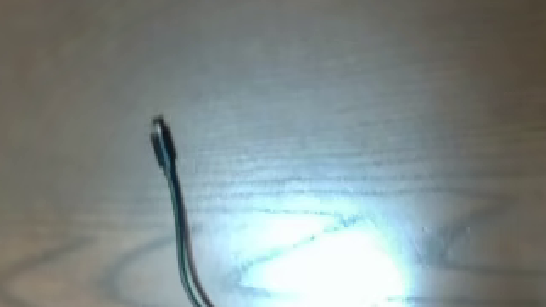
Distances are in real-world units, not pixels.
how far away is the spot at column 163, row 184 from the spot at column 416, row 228 6.6 in or so.
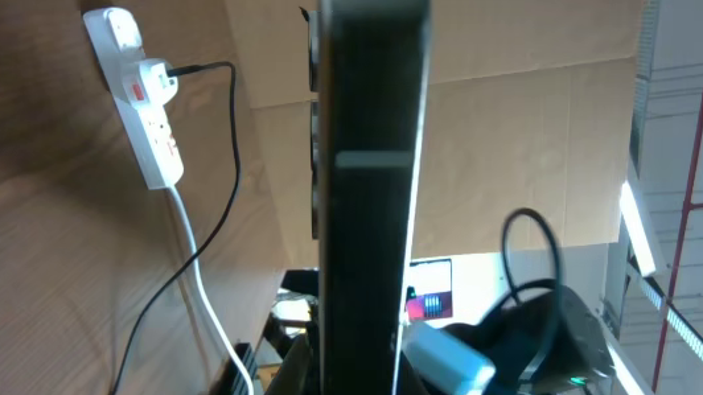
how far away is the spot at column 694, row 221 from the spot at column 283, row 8 144.9 in or so.
